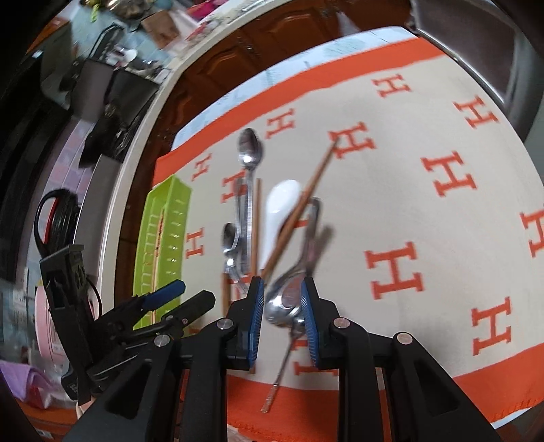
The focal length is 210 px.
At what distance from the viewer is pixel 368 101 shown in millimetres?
211

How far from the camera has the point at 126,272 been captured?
0.430 metres

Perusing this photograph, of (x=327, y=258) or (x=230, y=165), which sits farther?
(x=230, y=165)

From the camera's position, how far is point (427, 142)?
0.164 metres

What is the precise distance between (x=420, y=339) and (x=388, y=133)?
0.208 metres

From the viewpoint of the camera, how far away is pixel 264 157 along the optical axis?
0.275 m

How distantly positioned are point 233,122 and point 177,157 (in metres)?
0.183

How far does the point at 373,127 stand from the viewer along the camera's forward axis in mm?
201

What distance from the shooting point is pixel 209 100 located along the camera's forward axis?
84.0 cm

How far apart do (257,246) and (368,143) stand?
17.3 centimetres

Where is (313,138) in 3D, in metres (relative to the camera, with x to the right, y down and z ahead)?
(0.040, -0.119, 0.240)

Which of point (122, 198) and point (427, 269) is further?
point (122, 198)

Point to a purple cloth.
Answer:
(20,377)

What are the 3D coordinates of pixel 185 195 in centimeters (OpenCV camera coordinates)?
(-17.3, -6.8, 34.1)

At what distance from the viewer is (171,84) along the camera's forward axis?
62.2 centimetres

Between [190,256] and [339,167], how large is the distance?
253 millimetres

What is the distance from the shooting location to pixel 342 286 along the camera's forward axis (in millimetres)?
180

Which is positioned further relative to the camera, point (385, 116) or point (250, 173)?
point (250, 173)
